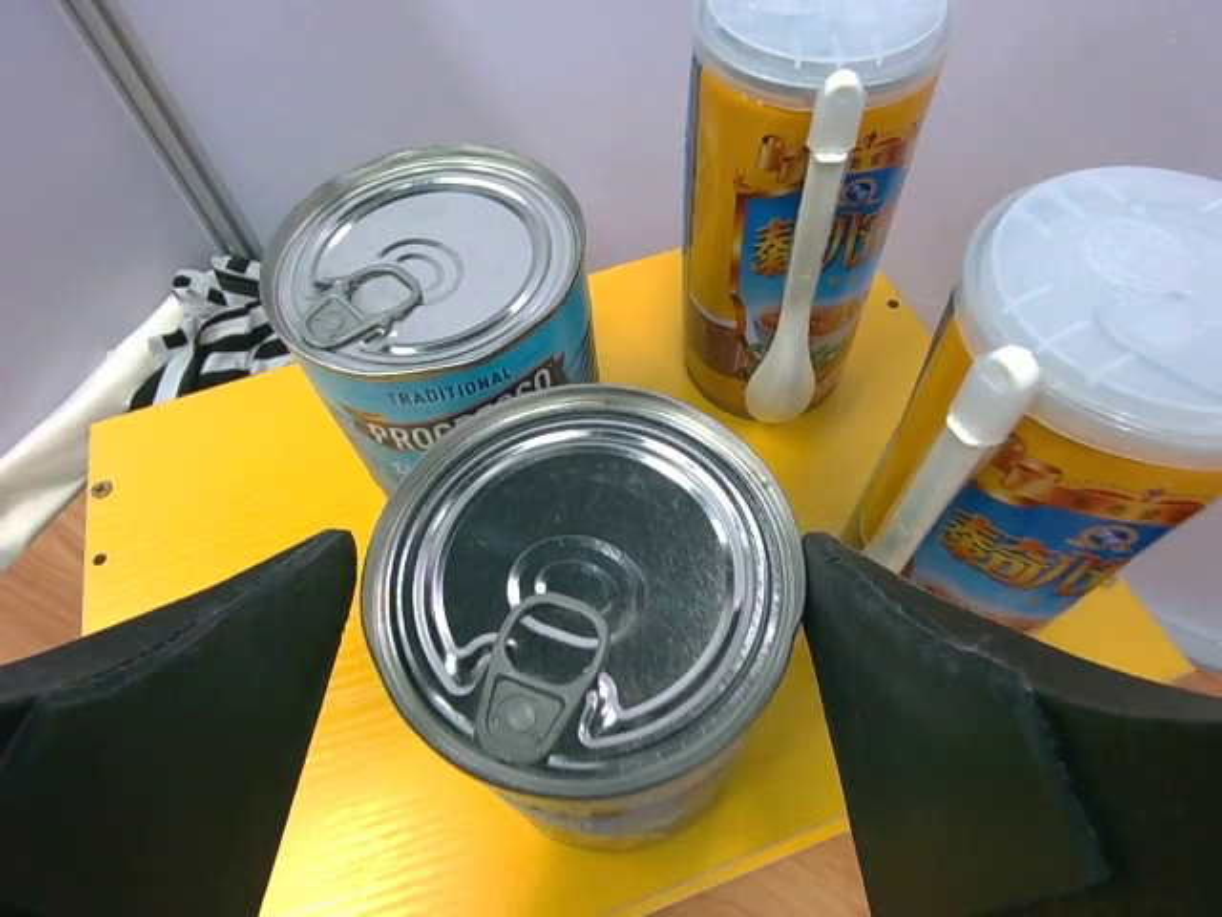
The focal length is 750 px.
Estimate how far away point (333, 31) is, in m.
0.525
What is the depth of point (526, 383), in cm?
19.1
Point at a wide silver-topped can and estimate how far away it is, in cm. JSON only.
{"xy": [583, 595], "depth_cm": 14.2}
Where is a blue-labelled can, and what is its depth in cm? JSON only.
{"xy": [430, 316], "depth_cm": 18.5}
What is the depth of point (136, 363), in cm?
73.3
